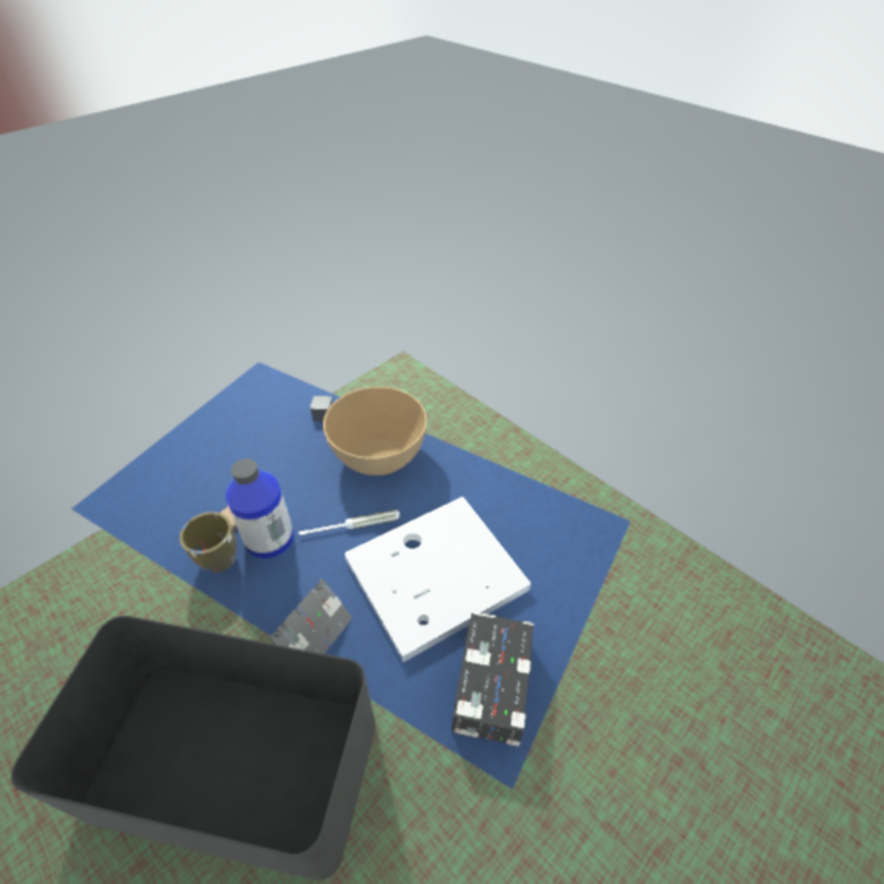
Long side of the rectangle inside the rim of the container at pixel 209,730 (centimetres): 27
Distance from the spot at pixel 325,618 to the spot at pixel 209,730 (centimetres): 16
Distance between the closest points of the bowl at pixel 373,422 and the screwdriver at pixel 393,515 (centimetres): 6
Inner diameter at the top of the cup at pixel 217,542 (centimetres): 6
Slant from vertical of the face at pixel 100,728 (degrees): 0
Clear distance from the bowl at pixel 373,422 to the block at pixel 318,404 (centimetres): 5
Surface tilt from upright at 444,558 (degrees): 90
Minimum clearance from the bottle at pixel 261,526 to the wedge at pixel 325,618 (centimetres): 10
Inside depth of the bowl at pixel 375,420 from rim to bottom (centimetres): 8
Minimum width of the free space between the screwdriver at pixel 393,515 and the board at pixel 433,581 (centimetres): 2
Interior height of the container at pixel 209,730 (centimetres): 13
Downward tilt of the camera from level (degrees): 47
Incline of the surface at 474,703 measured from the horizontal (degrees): 0
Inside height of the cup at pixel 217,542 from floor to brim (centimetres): 6
